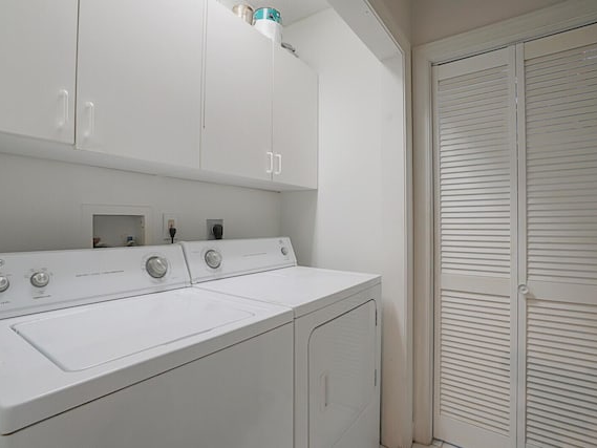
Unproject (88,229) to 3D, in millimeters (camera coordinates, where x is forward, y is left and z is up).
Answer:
(1379, 904, -23)

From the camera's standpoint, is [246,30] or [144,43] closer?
[144,43]

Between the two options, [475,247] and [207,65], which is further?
[475,247]

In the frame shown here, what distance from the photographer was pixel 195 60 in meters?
1.40

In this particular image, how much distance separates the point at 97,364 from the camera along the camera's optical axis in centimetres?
63

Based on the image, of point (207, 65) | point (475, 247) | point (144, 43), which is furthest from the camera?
point (475, 247)

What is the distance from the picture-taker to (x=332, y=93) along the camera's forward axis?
212 centimetres

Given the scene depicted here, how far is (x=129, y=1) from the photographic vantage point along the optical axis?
46.3 inches

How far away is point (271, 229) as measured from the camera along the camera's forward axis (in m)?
2.33

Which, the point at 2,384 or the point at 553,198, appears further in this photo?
the point at 553,198

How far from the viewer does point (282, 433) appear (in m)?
0.98

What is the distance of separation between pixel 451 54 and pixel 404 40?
0.89 ft

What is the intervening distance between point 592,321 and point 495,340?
42 centimetres

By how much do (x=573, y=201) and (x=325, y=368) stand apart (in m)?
1.40

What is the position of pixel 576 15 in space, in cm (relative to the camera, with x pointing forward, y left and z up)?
(145, -127, 95)

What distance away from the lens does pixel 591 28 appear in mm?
1459

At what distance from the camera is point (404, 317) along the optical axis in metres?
1.76

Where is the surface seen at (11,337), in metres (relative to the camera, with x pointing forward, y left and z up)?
(0.78, 0.70, -0.28)

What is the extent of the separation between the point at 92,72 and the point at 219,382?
1075 mm

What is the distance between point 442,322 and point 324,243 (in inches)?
33.2

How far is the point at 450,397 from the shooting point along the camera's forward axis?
71.4 inches

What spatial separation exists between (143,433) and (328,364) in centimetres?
73

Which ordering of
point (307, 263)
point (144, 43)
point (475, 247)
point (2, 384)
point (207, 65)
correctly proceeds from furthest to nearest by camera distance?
point (307, 263), point (475, 247), point (207, 65), point (144, 43), point (2, 384)
